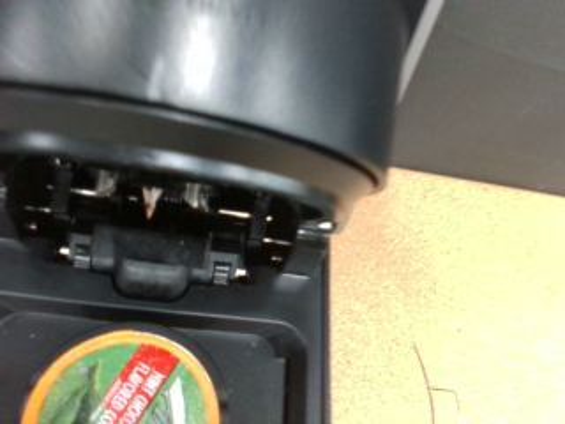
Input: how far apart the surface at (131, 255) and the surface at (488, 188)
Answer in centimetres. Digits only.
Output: 52.1
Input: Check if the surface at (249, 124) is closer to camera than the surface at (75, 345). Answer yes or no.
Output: yes
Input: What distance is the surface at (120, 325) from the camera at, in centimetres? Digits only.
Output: 15.9
